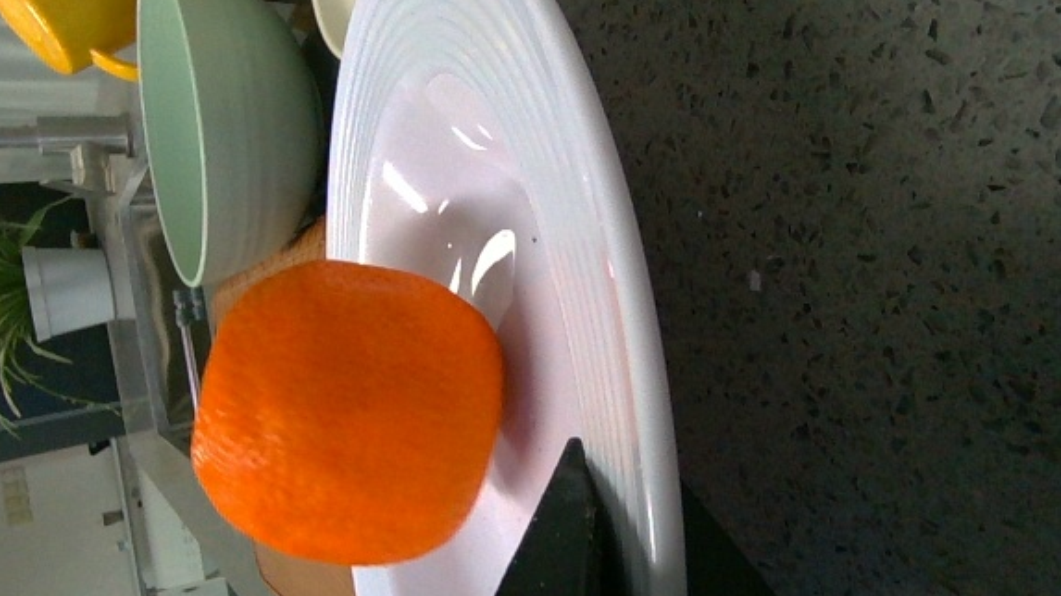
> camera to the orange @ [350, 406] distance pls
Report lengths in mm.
about 143 mm
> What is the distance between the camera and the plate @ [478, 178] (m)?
about 0.174 m
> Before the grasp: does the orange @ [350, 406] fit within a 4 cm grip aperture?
no
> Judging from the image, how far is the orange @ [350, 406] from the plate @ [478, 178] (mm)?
about 62 mm
